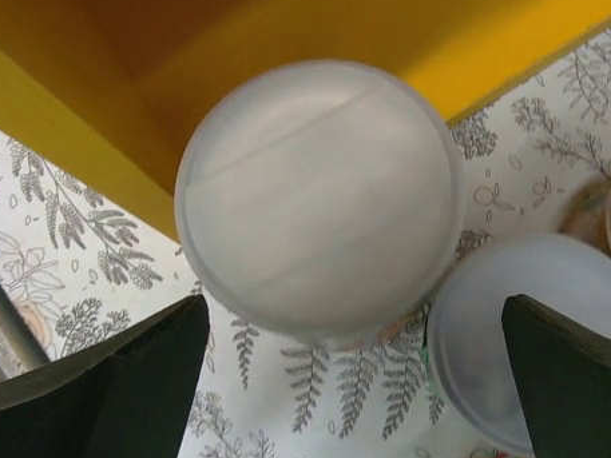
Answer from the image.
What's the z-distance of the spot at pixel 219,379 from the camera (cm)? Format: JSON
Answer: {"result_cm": 22.9}
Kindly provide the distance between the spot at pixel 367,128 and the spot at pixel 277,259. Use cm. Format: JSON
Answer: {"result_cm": 3.6}
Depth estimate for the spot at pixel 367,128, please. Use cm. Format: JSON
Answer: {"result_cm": 11.8}
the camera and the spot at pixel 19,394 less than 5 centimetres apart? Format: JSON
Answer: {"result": false}
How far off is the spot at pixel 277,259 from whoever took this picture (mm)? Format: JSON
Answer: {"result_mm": 114}
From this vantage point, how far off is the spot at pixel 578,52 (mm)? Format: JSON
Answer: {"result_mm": 247}
